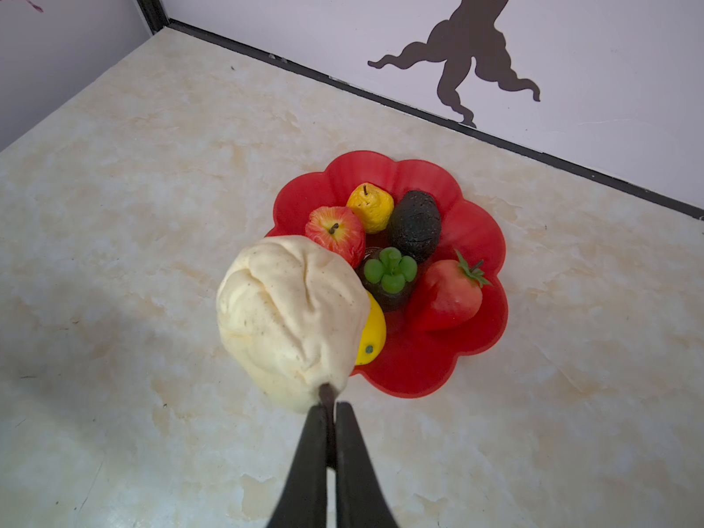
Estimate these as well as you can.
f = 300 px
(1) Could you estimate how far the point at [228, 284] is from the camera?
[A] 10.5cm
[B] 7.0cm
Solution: [A]
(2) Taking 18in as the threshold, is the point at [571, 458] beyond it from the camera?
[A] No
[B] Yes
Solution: [A]
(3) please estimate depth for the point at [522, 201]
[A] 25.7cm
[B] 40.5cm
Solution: [B]
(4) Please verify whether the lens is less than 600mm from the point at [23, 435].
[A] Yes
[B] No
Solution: [A]
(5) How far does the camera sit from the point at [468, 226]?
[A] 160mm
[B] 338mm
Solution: [B]
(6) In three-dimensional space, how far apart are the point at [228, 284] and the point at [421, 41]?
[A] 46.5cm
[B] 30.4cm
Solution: [A]
